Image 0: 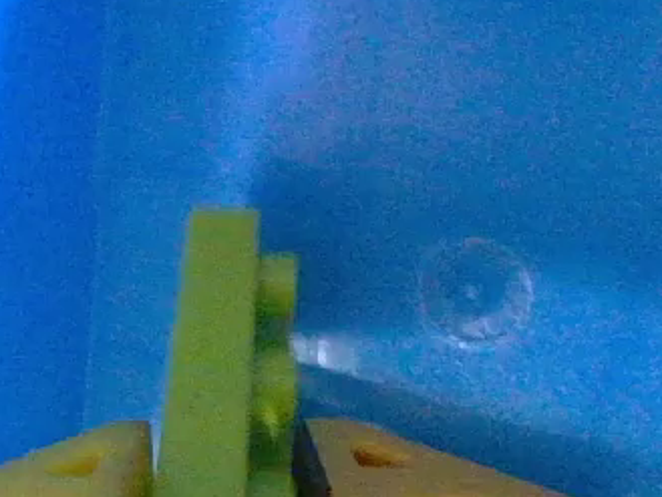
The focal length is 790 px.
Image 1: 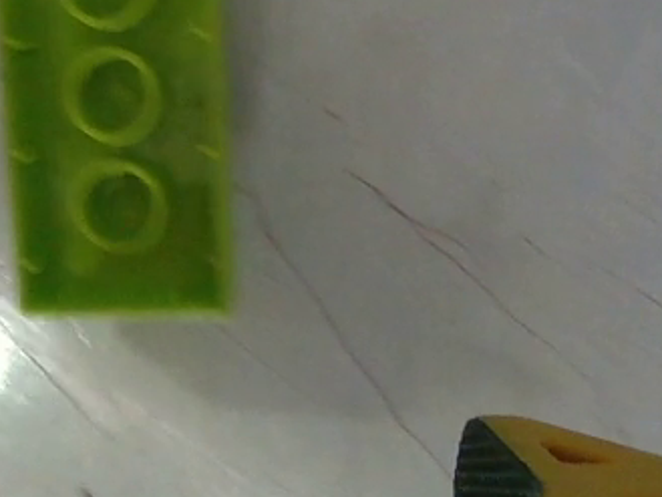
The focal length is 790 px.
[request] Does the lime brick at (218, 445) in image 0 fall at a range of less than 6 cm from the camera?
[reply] no
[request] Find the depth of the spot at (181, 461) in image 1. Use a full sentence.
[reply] Relative to the camera, the spot at (181, 461) in image 1 sits at a depth of 13.3 cm.
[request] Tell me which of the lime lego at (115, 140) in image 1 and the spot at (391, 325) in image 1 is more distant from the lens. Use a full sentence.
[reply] Of the two, the lime lego at (115, 140) in image 1 and the spot at (391, 325) in image 1, the farther is the spot at (391, 325) in image 1.
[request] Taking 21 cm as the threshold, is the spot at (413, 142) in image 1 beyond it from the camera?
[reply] no
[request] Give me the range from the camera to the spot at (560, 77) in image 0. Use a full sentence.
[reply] Measured from the camera, the spot at (560, 77) in image 0 is 11.0 cm away.
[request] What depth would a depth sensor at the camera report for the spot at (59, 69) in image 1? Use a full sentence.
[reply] The spot at (59, 69) in image 1 sits 10.6 cm from the camera.
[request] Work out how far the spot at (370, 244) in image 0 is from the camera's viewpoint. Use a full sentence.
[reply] The spot at (370, 244) in image 0 is at a depth of 12.2 cm.
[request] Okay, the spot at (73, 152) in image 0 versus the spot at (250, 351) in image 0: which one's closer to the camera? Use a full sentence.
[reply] Of the spot at (250, 351) in image 0 and the spot at (73, 152) in image 0, the one nearer the lens is the spot at (250, 351) in image 0.
